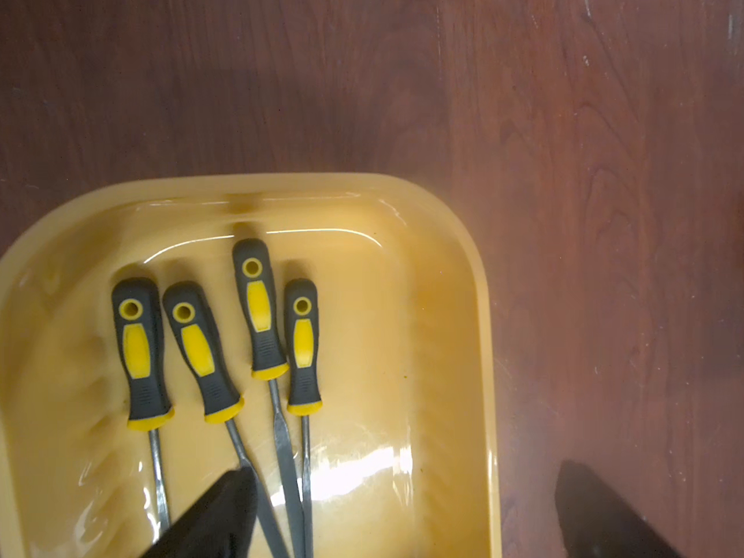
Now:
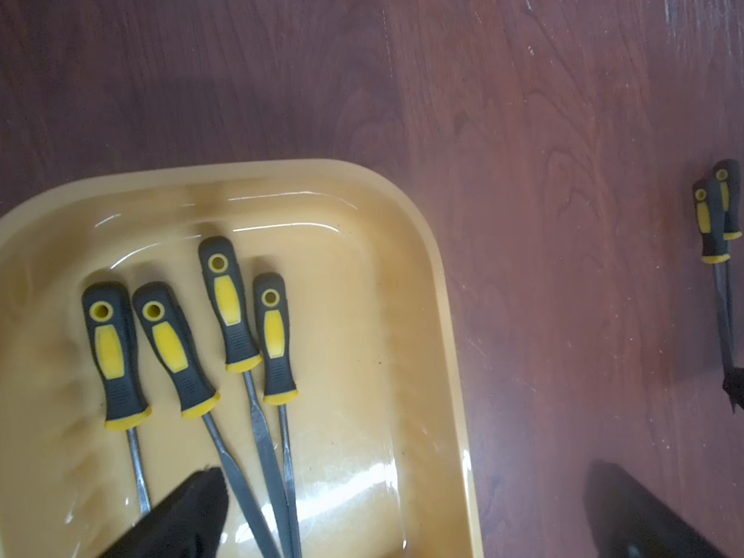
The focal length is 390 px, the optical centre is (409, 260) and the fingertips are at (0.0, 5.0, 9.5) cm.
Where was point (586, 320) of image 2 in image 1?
[615, 346]
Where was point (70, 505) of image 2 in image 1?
[91, 502]
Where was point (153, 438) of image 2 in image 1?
[174, 438]
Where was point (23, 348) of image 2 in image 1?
[51, 342]
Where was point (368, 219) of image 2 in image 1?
[406, 230]
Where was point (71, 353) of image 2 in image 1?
[98, 349]
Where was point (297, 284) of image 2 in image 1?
[328, 291]
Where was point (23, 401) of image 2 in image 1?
[48, 394]
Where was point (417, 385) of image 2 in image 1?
[444, 405]
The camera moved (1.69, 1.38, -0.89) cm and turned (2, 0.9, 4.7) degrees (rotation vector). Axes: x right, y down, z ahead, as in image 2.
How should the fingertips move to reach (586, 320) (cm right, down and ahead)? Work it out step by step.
Same point in image 1: (615, 346)
Lens distortion: small
Without the rotation = (615, 346) rotated by (-2, -0.9, -4.7) degrees = (616, 343)
Parallax in x = 616 - 586 = 30 px
Pixels from centre = 616 - 409 = 207 px
Depth = (focal length * move right - pixels from centre * move ahead) / parallax = (390 * 1.69 - 207 * (-0.89)) / 30 = (659.1 - (-184.23)) / 30 = 843.33 / 30 = 28.1 cm
Right of the camera: about 12.8 cm
Down from the camera: about 4.1 cm
From the fingertips = (right, down, depth) - fingertips = (12.8, 4.1, 28.1) - (0.0, 5.0, 9.5) = (12.8, -0.9, 18.6) cm
Would closing now pinch that exact spot? no
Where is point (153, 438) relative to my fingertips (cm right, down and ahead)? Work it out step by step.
Same point in image 1: (174, 438)
Lens distortion: small
Without the rotation = (174, 438) rotated by (-2, -0.9, -4.7) degrees = (178, 476)
Parallax in y = 476 - 438 = 38 px
Pixels from centre = 476 - 260 = 216 px
Depth = (focal length * move down - pixels from centre * move ahead) / parallax = (390 * 1.38 - 216 * (-0.89)) / 38 = (538.2 - (-192.24)) / 38 = 730.44 / 38 = 19.2 cm
Right of the camera: about -12.6 cm
Down from the camera: about 8.2 cm
From the fingertips = (right, down, depth) - fingertips = (-12.6, 8.2, 19.2) - (0.0, 5.0, 9.5) = (-12.6, 3.2, 9.7) cm
Would closing now pinch that exact spot? no
